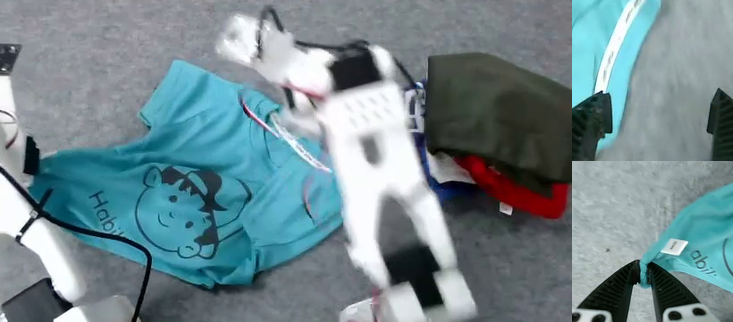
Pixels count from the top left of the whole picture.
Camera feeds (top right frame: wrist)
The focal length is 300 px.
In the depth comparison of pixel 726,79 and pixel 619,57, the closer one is pixel 619,57.
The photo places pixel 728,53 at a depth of 27 cm.
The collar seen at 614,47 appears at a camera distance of 24 cm.
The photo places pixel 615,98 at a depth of 25 cm.
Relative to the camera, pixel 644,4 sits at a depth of 24 cm.
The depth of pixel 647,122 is 27 cm.
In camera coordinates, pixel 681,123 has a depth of 28 cm.
